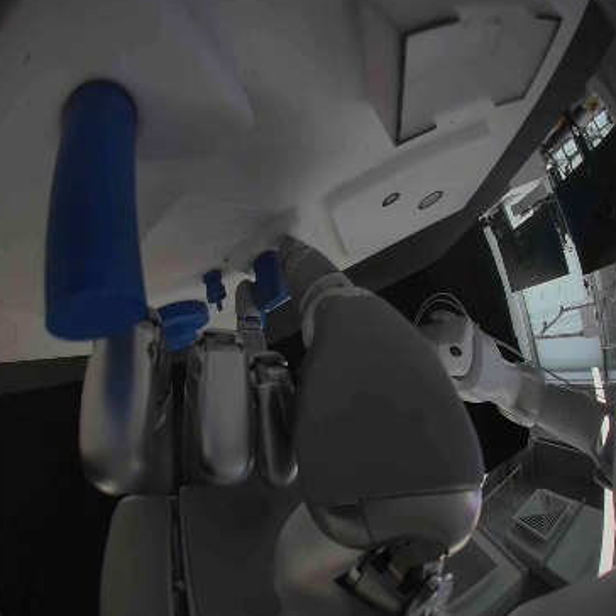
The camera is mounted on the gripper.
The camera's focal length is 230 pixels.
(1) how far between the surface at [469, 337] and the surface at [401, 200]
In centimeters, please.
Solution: 29.4 centimeters
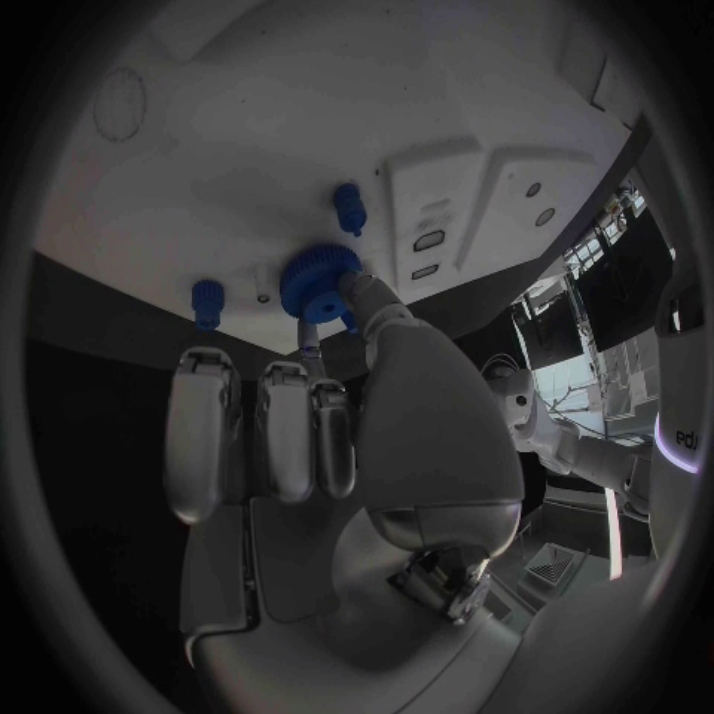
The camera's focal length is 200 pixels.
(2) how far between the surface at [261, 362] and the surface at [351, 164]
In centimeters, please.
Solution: 23.6 centimeters
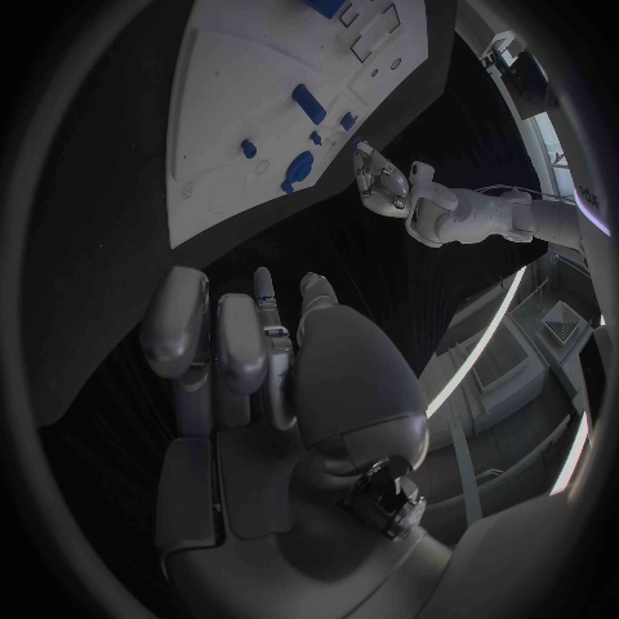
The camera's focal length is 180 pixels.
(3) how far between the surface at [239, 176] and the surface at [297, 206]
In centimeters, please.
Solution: 32.2 centimeters
